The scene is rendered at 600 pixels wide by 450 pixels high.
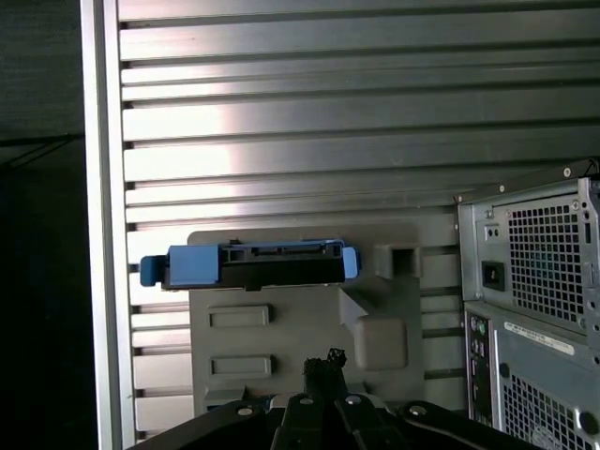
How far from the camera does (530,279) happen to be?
0.27m

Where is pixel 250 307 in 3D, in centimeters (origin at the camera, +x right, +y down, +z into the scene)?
(-4.5, 7.1, 33.9)

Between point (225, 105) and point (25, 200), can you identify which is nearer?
point (225, 105)

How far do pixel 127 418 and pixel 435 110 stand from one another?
42.0cm

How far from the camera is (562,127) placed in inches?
14.24

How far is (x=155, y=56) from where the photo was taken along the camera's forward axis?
36.0cm

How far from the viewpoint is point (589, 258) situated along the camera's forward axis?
196mm

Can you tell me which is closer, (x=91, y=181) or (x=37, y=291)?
(x=91, y=181)

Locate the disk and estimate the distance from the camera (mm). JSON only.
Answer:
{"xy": [248, 265], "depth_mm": 201}

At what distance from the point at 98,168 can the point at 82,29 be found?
0.14 m

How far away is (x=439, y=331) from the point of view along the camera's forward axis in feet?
1.17

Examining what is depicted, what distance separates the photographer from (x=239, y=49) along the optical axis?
1.184 ft

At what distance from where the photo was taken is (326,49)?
14.24 inches

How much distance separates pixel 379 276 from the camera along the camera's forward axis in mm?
349

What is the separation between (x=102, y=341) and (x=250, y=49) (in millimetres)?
316

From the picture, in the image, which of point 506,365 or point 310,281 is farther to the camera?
point 506,365

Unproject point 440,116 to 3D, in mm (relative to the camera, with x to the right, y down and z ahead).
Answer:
(137, -110, 361)

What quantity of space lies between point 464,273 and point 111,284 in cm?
33.7

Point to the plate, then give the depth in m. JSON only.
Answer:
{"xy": [282, 348], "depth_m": 0.346}
